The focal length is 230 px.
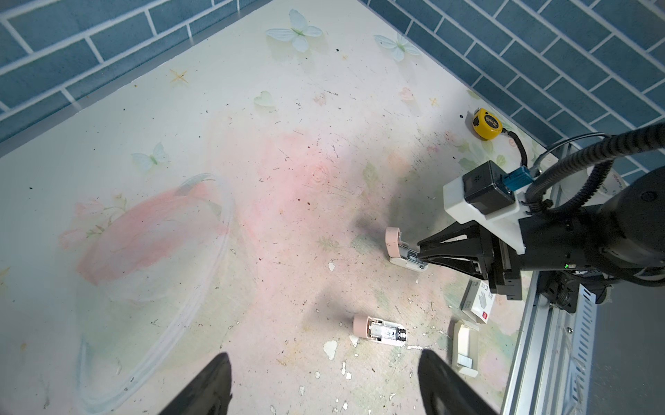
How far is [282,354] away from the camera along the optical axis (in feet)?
0.943

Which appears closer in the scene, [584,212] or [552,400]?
[584,212]

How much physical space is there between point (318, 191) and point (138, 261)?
0.823 feet

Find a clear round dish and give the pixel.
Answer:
(154, 280)

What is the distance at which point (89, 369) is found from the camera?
24.3 cm

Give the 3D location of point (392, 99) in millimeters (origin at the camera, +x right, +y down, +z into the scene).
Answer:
(142, -244, 479)

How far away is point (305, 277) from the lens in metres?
0.323

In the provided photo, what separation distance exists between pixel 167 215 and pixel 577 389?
2.173 feet

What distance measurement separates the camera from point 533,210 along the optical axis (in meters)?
0.212

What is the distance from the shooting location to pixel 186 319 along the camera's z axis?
0.907 ft

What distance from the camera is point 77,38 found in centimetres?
30.9

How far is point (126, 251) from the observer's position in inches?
11.21

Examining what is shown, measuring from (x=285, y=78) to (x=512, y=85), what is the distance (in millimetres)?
531

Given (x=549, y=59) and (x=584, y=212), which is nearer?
(x=584, y=212)

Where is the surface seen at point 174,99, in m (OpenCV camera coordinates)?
(-0.233, -0.186, 0.365)

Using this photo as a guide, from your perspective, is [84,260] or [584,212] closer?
[584,212]

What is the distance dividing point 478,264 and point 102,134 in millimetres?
509

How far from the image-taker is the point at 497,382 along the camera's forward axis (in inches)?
13.43
